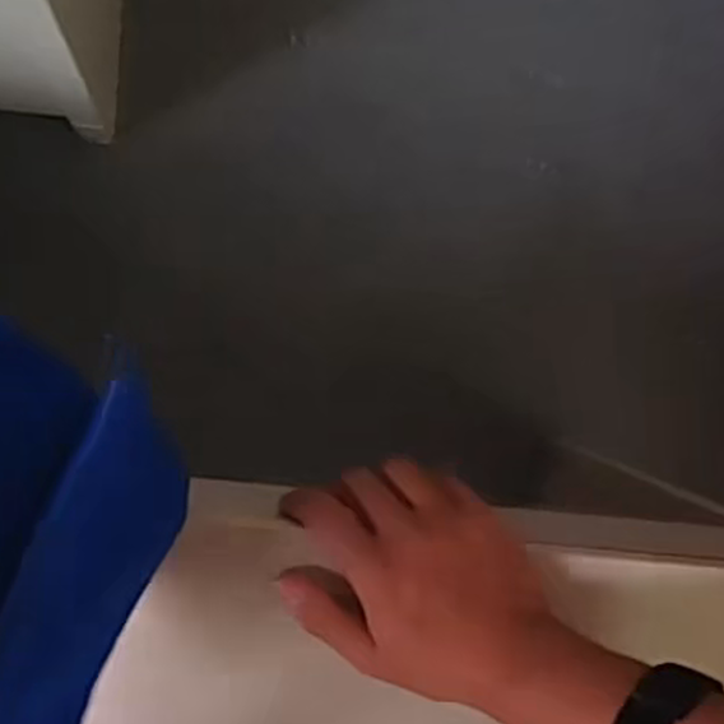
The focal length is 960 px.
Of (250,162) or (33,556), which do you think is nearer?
(33,556)

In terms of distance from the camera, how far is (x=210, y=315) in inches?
39.89

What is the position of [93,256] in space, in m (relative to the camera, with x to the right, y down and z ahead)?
(-0.279, -0.109, 0.977)

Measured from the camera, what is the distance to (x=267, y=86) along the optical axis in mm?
943

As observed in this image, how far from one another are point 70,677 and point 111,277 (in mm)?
642

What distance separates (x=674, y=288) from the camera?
103.2 cm

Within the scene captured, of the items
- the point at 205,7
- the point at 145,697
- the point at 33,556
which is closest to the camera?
the point at 33,556

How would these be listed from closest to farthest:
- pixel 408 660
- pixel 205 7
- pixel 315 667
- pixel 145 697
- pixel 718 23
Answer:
pixel 408 660, pixel 145 697, pixel 315 667, pixel 205 7, pixel 718 23

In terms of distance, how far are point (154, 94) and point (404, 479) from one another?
22.71 inches

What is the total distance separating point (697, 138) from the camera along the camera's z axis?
1.014m

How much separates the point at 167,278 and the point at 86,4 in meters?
0.274

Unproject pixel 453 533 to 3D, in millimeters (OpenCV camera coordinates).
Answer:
(43, 83, 468)

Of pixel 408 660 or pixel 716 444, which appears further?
pixel 716 444

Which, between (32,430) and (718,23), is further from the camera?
(718,23)

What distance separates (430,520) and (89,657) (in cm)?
17.3

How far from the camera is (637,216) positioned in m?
1.022

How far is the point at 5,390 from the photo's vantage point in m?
0.361

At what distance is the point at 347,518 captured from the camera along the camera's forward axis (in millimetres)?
473

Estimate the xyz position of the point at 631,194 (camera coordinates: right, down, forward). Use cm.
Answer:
(26.8, -16.8, 101.6)

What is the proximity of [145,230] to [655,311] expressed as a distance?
53.0 cm

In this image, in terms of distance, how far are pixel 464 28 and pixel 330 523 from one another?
2.119ft

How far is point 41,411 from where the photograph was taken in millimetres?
366

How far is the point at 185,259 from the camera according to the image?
3.246ft
